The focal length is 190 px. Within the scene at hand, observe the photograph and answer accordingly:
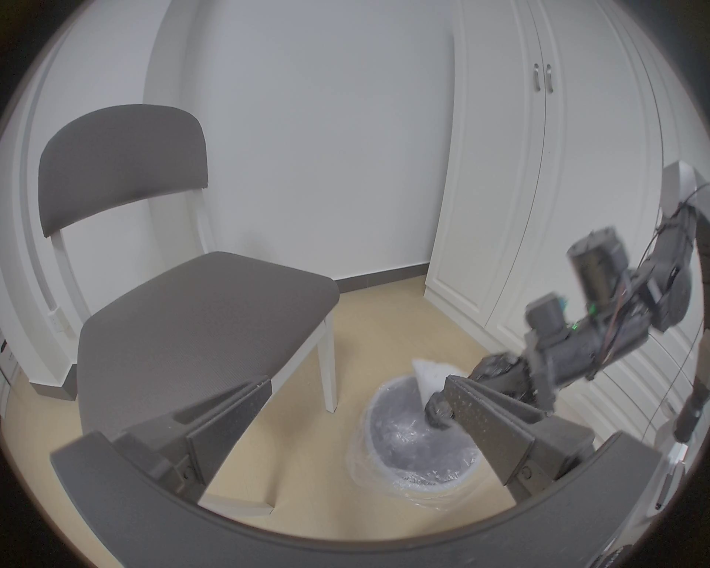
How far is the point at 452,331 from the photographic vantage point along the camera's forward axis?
32.56 inches

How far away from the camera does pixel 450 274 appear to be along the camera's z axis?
84.6 cm

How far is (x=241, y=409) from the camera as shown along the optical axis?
0.214 feet

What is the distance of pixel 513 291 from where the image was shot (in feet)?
1.88

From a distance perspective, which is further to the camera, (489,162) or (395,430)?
(489,162)

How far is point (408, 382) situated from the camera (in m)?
0.37

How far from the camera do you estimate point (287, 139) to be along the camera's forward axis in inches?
23.43

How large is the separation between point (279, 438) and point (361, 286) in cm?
83.3

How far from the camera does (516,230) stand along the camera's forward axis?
20.73 inches

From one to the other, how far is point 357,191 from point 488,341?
883mm

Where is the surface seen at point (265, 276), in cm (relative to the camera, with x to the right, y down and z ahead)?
(-15.0, -1.3, 30.3)

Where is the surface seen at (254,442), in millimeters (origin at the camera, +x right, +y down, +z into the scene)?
(-277, 437, 395)

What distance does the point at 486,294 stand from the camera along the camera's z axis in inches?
27.03

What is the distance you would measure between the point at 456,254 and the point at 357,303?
53.4 cm

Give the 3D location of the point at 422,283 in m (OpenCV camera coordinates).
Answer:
(0.436, -0.006, 1.202)

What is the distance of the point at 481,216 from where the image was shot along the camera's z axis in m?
0.64

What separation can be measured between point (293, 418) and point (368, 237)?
83.6cm

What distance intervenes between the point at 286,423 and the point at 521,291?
0.88 meters

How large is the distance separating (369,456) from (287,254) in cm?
78.4

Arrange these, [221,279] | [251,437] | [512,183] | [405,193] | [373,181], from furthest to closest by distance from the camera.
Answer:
[405,193]
[373,181]
[512,183]
[251,437]
[221,279]

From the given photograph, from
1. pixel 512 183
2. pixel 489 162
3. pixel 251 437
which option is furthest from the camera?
pixel 489 162

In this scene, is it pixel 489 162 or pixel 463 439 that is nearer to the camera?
pixel 463 439

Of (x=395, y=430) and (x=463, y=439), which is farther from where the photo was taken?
(x=395, y=430)
